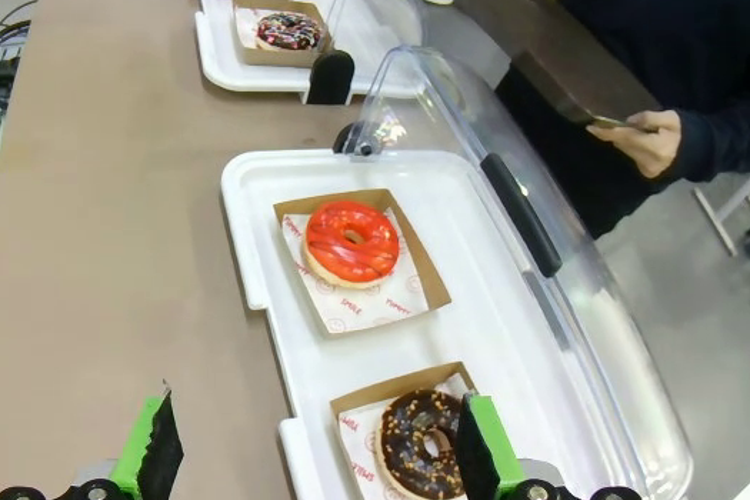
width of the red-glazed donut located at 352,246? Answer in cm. 9.0
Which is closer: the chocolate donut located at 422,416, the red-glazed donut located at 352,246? chocolate donut
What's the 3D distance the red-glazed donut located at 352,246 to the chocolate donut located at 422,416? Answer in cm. 16.5
